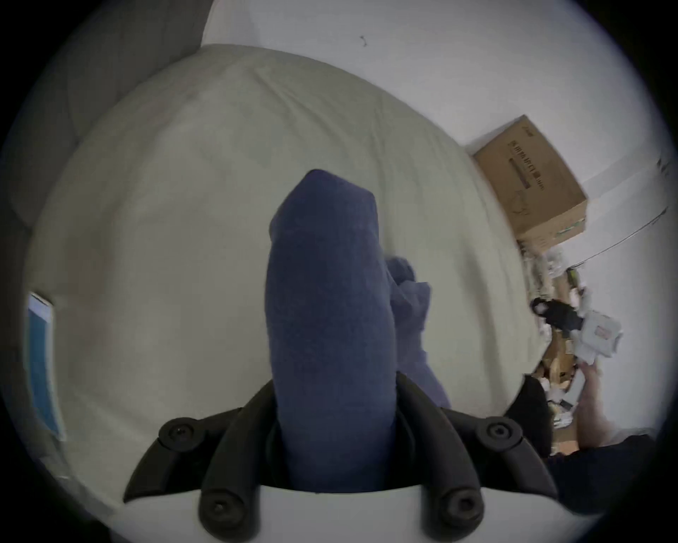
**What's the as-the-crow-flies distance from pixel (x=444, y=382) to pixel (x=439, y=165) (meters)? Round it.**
roughly 0.55 m

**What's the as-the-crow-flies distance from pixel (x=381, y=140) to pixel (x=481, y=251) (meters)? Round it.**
roughly 0.36 m

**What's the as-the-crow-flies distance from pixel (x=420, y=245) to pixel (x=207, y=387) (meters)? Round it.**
roughly 0.32 m

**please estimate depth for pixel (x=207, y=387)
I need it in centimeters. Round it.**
That's 12 cm.

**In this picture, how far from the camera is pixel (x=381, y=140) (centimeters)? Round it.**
The camera is 37 cm from pixel (x=381, y=140).

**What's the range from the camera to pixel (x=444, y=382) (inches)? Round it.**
Approximately 9 in.

